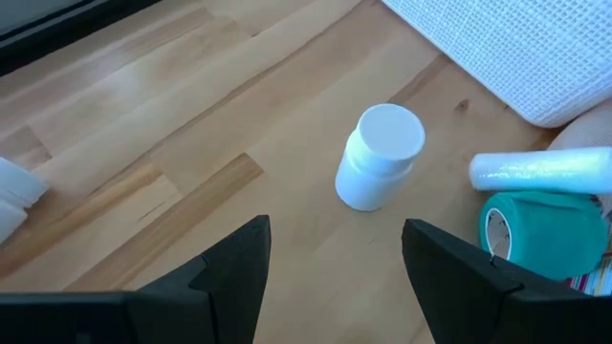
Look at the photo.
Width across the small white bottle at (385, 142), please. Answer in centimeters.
3.7
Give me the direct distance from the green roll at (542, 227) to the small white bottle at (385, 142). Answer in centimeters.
10.3
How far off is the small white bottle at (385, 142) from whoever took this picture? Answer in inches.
6.1
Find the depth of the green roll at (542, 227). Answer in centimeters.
17.0
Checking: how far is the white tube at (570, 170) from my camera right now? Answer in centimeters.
17.5
